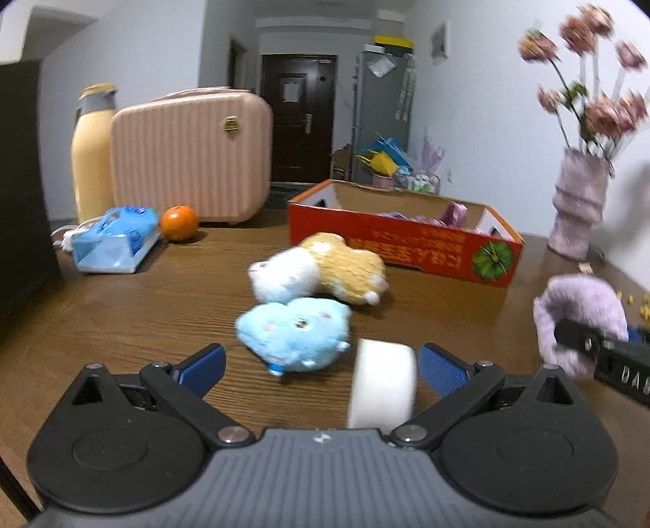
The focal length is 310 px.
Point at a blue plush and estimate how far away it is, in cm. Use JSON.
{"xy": [295, 331], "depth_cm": 21.7}
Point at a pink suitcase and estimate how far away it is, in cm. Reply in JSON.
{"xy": [191, 156], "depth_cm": 45.8}
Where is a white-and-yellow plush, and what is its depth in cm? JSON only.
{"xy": [321, 268], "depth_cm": 30.8}
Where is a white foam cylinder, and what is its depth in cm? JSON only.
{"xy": [382, 386], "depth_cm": 15.2}
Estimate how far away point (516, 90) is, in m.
0.947
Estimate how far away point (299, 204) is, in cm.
41.2
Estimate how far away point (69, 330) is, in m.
0.234
